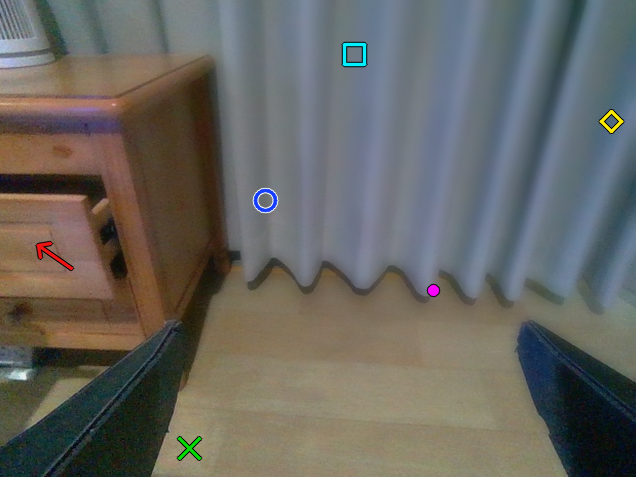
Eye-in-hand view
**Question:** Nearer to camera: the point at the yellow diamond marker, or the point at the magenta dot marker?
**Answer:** The point at the yellow diamond marker.

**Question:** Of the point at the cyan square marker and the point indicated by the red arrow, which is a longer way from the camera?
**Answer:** The point at the cyan square marker.

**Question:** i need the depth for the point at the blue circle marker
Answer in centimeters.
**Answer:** 90.1 centimeters.

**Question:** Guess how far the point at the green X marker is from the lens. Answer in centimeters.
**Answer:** 63.5 centimeters.

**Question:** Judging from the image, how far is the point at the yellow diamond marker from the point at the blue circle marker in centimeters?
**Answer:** 68.6 centimeters.

